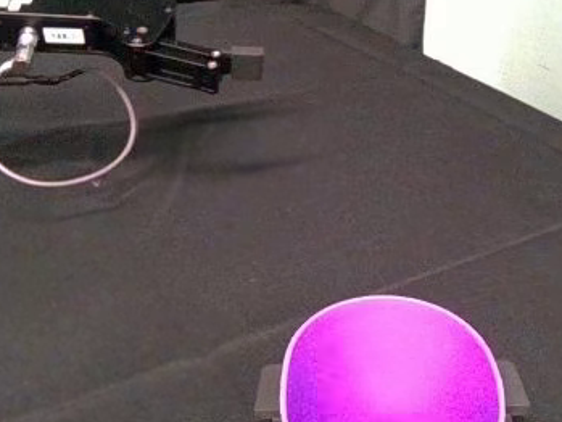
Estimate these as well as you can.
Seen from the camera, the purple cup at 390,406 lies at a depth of 17.7cm.
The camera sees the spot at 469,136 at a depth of 48.0cm.
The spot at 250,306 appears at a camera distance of 31.5cm.
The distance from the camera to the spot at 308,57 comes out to 65.5cm.
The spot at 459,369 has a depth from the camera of 16.1cm.
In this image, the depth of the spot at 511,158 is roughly 44.5cm.
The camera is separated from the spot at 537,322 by 29.5cm.
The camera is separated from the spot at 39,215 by 39.5cm.
